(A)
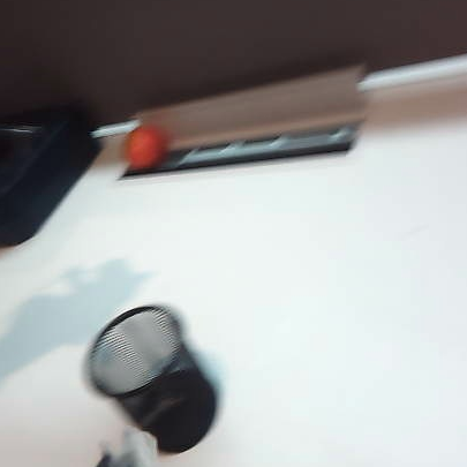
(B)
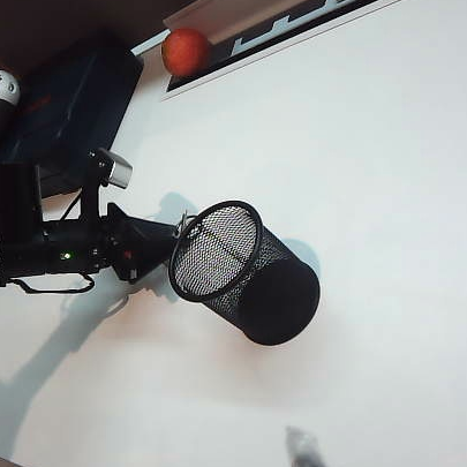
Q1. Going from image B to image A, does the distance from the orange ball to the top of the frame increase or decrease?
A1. increase

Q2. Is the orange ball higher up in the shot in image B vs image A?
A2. yes

